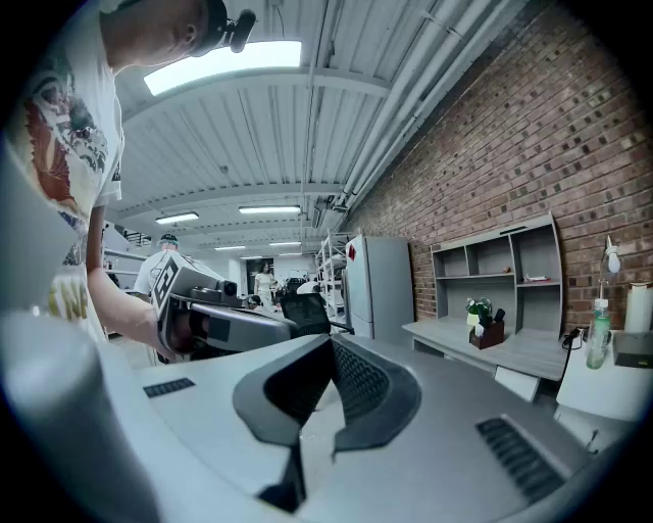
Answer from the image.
I'd like the distance from the camera to the surface at 396,191. [m]
=> 1.75 m
I'd like the distance from the camera to the surface at 236,258. [m]
=> 4.22 m
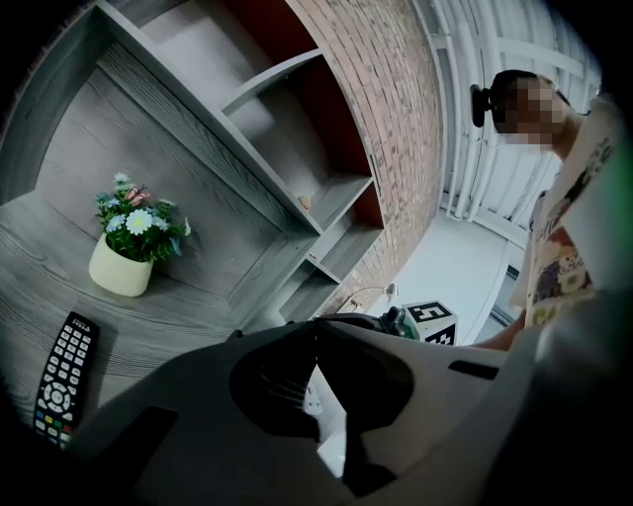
I'd like the distance from the camera to the surface at 399,301. [m]
=> 1.58 m
I'd like the distance from the camera to the surface at 219,275. [m]
=> 0.37 m
